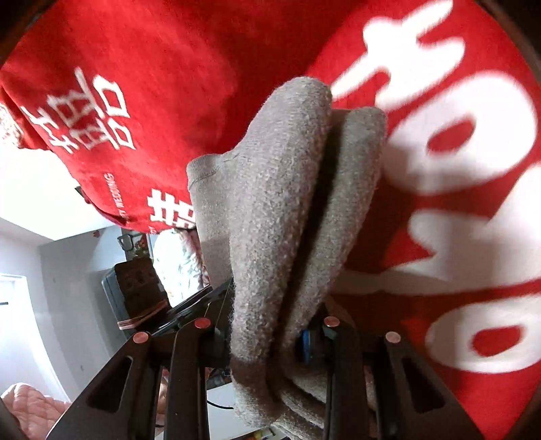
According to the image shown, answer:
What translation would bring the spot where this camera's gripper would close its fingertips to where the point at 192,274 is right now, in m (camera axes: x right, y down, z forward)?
(-0.357, 0.181, 0.846)

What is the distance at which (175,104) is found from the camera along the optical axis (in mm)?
254

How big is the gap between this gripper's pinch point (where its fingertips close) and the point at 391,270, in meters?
0.12

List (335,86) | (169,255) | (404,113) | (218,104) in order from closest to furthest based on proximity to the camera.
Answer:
(404,113)
(335,86)
(218,104)
(169,255)

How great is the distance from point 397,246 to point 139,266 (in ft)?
1.00

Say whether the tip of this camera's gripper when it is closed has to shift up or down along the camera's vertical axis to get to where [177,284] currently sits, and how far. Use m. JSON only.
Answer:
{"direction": "down", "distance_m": 0.246}

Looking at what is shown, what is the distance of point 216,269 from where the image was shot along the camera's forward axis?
0.21 m

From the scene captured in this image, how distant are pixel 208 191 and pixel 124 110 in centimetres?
24.5

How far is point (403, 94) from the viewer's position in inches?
4.61

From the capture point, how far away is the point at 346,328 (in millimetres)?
81

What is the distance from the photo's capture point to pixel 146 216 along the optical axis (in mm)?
823

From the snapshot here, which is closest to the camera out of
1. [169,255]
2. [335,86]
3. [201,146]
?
[335,86]

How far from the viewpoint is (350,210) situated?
0.08 m

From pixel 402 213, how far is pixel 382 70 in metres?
0.14

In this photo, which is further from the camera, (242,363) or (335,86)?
(335,86)

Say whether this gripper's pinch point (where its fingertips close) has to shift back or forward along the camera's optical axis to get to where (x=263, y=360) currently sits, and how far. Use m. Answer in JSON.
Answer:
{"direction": "back", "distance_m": 0.048}

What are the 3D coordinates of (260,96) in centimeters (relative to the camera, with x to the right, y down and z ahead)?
(-0.6, -20.5, 27.2)

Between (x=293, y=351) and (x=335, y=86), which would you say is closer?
(x=293, y=351)

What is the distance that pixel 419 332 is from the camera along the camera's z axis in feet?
0.42

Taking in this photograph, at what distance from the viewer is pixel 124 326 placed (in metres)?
0.19

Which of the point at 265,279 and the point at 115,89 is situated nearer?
the point at 265,279

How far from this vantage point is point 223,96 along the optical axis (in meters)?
0.26

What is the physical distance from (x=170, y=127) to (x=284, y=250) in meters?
0.34

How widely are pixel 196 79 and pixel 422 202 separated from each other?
29.2cm

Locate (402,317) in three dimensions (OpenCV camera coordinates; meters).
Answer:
(0.125, 0.079, 0.146)

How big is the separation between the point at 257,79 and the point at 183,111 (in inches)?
5.02

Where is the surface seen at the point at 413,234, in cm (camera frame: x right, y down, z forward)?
(12.0, 0.3, 13.6)
